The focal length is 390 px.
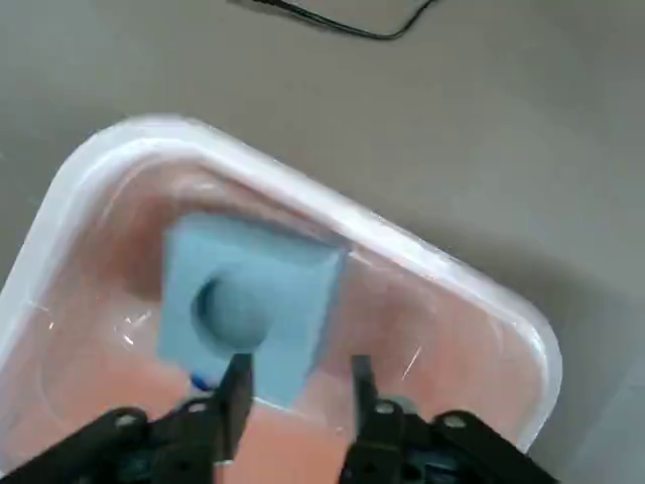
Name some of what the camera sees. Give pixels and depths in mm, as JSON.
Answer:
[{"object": "grey block", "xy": [247, 303], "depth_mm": 271}]

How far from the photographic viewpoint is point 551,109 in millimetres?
372

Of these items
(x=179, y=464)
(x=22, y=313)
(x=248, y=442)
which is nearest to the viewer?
(x=179, y=464)

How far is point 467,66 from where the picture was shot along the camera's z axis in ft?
1.162

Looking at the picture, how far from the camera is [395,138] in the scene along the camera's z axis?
0.357 meters

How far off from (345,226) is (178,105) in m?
0.201

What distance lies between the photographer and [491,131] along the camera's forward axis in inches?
14.48

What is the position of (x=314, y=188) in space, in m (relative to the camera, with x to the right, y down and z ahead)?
(-0.005, -0.033, 0.214)

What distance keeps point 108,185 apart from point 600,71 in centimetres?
43.6

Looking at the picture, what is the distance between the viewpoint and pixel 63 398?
29.6 centimetres

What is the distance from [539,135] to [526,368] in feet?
0.727

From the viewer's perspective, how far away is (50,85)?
311mm

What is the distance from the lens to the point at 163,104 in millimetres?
325

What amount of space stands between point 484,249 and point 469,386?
0.132 metres

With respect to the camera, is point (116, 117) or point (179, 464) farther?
point (116, 117)

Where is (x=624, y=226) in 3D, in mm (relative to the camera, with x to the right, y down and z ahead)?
(314, -22, 405)

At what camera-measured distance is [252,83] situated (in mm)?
332

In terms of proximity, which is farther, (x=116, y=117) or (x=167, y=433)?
(x=116, y=117)
